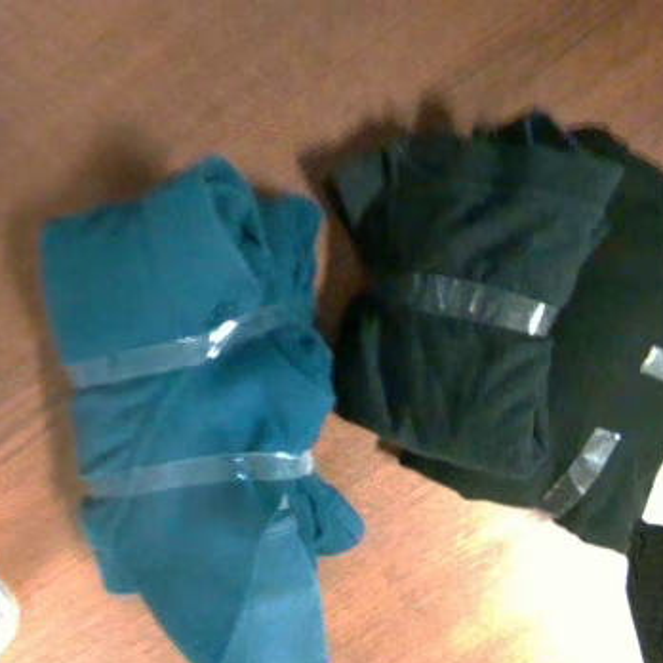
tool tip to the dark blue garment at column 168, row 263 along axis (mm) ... 177
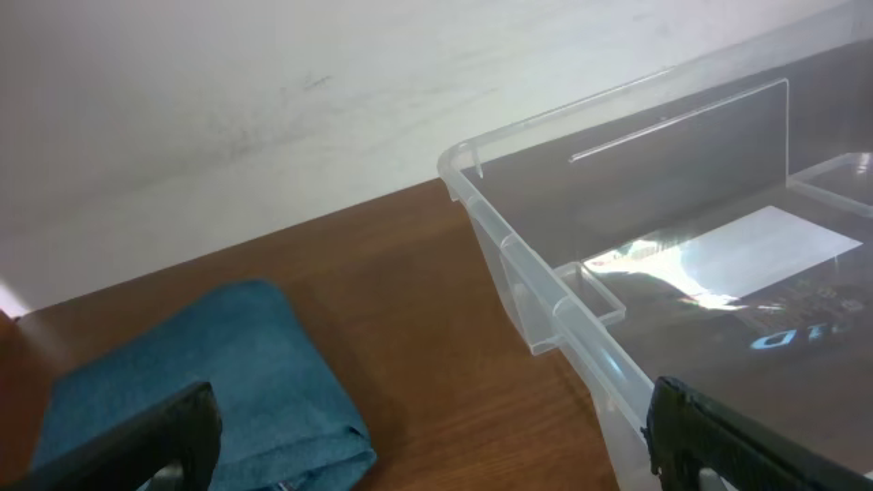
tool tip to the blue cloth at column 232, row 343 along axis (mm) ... 195
